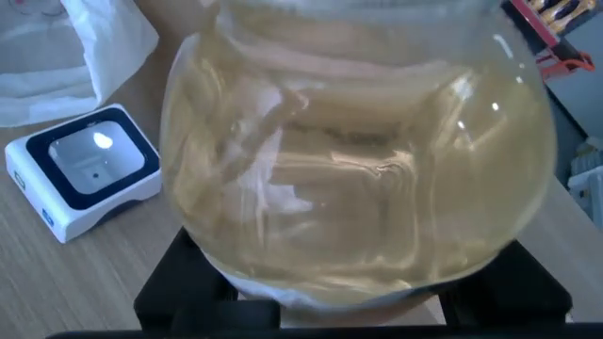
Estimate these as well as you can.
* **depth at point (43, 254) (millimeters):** 294
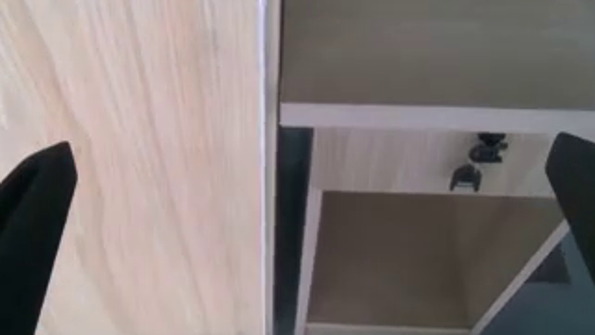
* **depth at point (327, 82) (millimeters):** 478
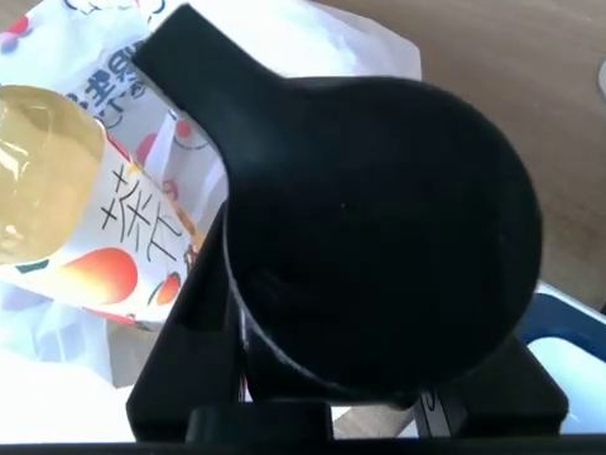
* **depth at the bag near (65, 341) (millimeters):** 227
